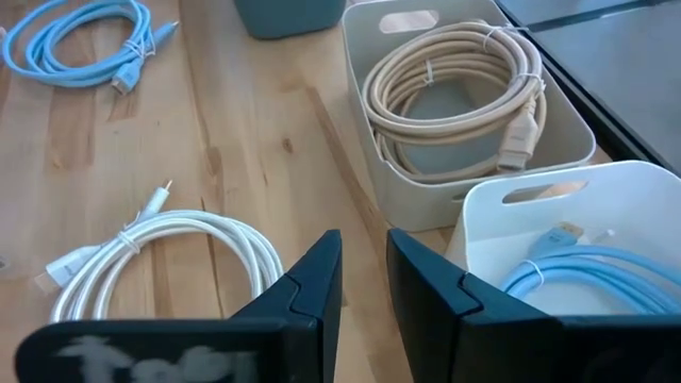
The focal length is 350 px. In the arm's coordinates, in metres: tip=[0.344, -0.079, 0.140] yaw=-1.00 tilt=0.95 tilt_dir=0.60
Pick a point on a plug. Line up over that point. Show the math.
Plug: at (516, 150)
Spot straight below the gripper: (363, 341)
Gap right in the image ≈ 0.095 m
Gap up in the image ≈ 0.092 m
Image right, in the arm's axes = (cos(yaw), sin(yaw)) = (cos(-1.00), sin(-1.00)) = (0.540, -0.841)
Image up, in the arm's axes = (-sin(yaw), cos(yaw)) = (0.841, 0.540)
Move = gap right * image right + gap up * image up = 0.095 * (0.540, -0.841) + 0.092 * (0.841, 0.540) = (0.129, -0.030) m
New position = tip + move = (0.344, -0.079) + (0.129, -0.030) = (0.473, -0.109) m
Length of the move = sqrt(0.129^2 + (-0.030)^2) = 0.132 m
Lined up already (within 0.02 m)? 0.132 >= 0.02, so no
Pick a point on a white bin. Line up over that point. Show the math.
White bin: at (419, 206)
Spot straight below the gripper: (363, 341)
Gap right in the image ≈ 0.040 m
Gap up in the image ≈ 0.077 m
Image right, in the arm's axes = (cos(yaw), sin(yaw)) = (cos(-1.00), sin(-1.00)) = (0.540, -0.841)
Image up, in the arm's axes = (-sin(yaw), cos(yaw)) = (0.841, 0.540)
Move = gap right * image right + gap up * image up = 0.040 * (0.540, -0.841) + 0.077 * (0.841, 0.540) = (0.086, 0.008) m
New position = tip + move = (0.344, -0.079) + (0.086, 0.008) = (0.430, -0.071) m
Length of the move = sqrt(0.086^2 + 0.008^2) = 0.086 m
Lined up already (within 0.02 m)? 0.086 >= 0.02, so no
